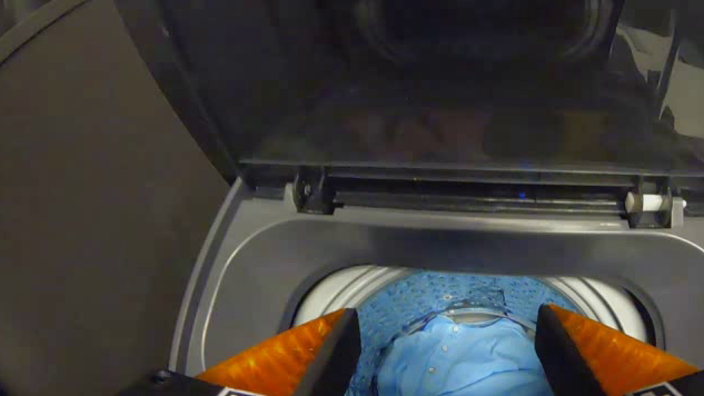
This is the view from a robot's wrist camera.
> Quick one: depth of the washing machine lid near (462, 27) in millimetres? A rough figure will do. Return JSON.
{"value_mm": 142}
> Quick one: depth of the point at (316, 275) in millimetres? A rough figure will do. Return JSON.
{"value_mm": 284}
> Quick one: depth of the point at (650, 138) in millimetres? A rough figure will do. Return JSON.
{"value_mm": 150}
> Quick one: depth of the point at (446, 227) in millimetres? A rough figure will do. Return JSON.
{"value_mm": 217}
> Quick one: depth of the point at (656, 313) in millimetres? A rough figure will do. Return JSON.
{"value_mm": 184}
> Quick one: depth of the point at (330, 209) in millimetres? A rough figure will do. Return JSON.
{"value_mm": 246}
